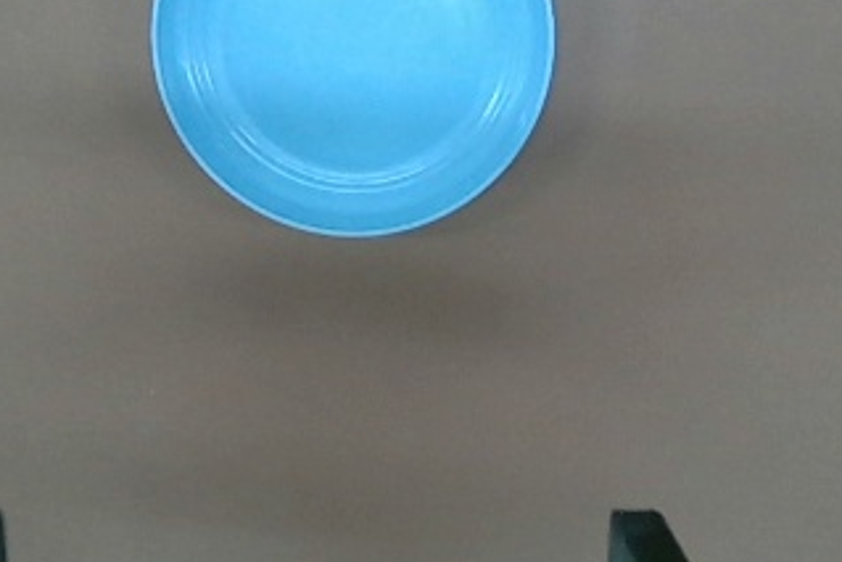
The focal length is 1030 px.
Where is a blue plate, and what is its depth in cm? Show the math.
Location: (352, 27)
Edges: (154, 36), (552, 36)
Size in the image = 552 - 154 = 398 px
True size ≈ 19.6 cm
Distance from the camera = focal length · true size / size in the image = 1030 · 19.6 / 398 = 50.7 cm
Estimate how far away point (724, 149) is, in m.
0.532
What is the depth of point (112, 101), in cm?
53.7
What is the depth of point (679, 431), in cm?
56.7
